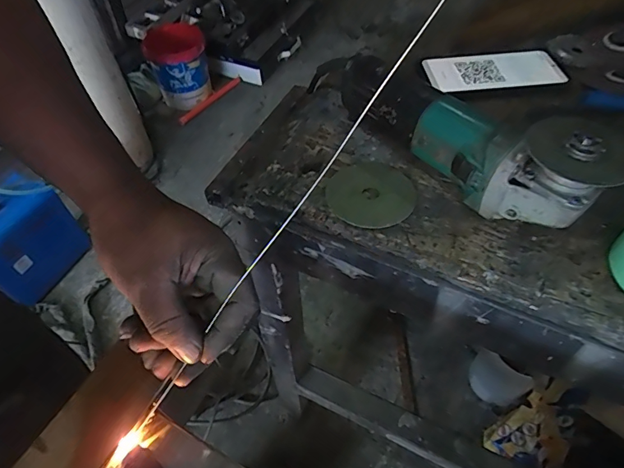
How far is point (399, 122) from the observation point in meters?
0.410

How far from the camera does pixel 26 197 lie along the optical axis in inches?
41.64

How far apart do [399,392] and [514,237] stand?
73.6 centimetres

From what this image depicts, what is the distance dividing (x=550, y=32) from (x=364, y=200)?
0.356 m

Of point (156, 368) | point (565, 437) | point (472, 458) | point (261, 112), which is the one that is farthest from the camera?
point (261, 112)

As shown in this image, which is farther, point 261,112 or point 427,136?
point 261,112

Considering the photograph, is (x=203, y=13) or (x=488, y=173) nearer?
(x=488, y=173)

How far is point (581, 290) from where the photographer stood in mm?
347

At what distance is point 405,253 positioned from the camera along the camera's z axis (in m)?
0.376

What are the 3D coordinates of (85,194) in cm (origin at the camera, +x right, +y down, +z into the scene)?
(-14.1, -2.5, 27.6)

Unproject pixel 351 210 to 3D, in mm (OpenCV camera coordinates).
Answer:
(35, -22, 399)

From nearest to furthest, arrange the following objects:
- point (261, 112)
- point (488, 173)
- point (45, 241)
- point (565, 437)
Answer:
point (488, 173) → point (565, 437) → point (45, 241) → point (261, 112)

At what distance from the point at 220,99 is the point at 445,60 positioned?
122.1 centimetres

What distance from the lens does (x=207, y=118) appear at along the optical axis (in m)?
1.551

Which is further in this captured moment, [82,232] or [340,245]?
[82,232]

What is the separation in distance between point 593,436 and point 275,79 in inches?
58.26

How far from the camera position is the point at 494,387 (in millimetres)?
928

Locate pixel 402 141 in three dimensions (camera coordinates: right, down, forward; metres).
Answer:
(0.087, -0.089, 0.425)

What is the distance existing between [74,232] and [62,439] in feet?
2.961

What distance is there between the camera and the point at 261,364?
1.065m

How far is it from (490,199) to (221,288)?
0.743 feet

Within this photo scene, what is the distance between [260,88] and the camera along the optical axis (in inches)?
64.97

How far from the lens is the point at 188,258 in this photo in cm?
26.5
